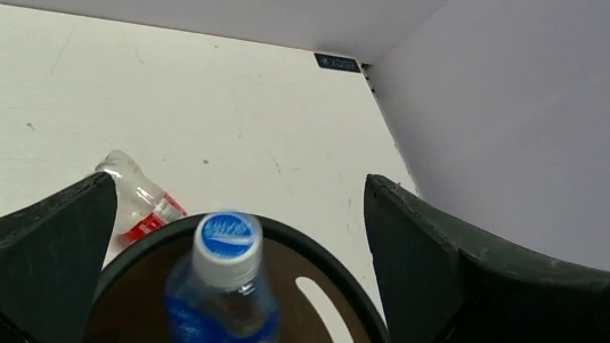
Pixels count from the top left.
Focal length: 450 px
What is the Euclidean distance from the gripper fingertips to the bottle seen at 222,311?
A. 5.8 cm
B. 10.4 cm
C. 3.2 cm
B
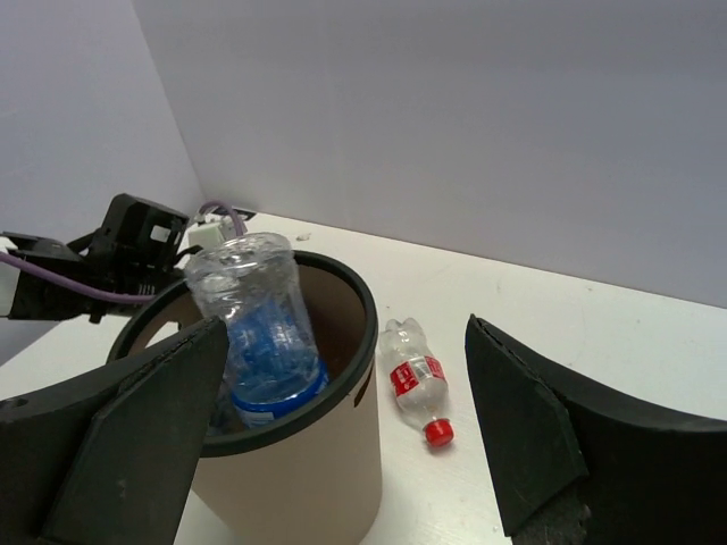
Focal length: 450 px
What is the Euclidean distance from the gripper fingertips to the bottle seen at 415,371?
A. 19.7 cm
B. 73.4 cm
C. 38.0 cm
C
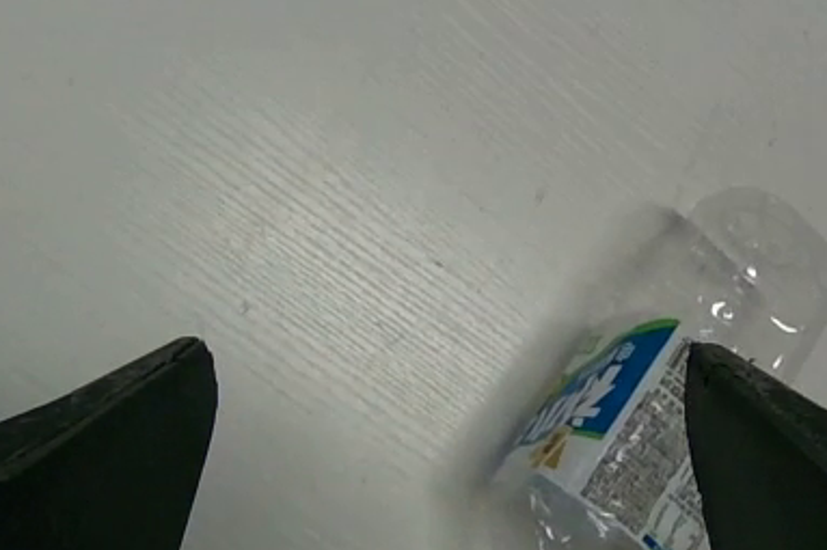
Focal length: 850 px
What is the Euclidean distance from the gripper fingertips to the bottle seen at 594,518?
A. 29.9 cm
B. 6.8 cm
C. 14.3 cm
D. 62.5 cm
C
